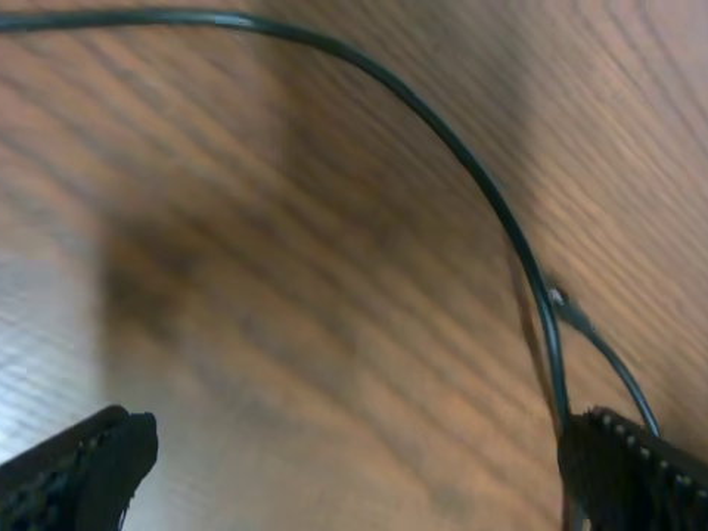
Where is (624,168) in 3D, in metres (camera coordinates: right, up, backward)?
(0.114, 0.041, -0.198)

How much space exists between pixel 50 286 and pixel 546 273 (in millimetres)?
165

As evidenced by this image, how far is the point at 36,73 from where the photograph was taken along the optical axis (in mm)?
122

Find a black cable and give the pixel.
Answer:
(477, 168)

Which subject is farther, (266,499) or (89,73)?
(266,499)

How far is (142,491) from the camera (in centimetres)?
13.4

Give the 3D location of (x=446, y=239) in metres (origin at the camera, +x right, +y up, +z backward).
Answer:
(0.032, 0.009, -0.167)

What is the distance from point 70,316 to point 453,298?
0.118 meters

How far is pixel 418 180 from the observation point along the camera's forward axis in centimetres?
16.3

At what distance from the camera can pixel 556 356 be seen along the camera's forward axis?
18.5 centimetres

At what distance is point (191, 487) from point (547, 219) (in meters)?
0.154

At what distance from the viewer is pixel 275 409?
147 millimetres

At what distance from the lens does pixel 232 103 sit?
0.140 metres

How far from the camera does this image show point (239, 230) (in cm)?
14.1

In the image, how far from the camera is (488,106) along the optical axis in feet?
0.566

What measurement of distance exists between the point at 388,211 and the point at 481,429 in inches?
3.45

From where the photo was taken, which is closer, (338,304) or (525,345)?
(338,304)

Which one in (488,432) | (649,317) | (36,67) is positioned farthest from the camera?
(649,317)
